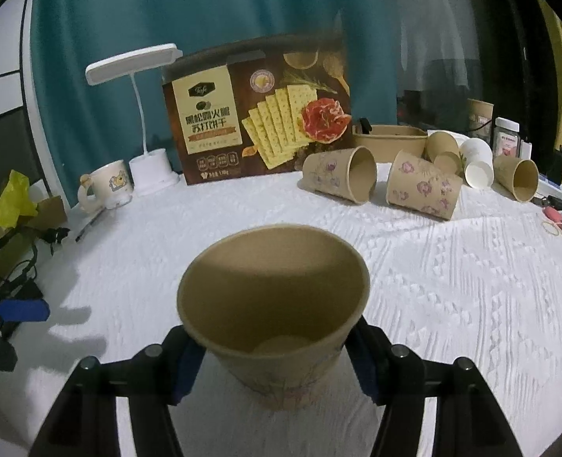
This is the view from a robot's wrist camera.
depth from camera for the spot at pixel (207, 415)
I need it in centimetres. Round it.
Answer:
11
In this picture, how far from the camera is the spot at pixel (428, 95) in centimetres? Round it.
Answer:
88
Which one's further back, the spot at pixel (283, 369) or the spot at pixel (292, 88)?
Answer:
spot at pixel (292, 88)
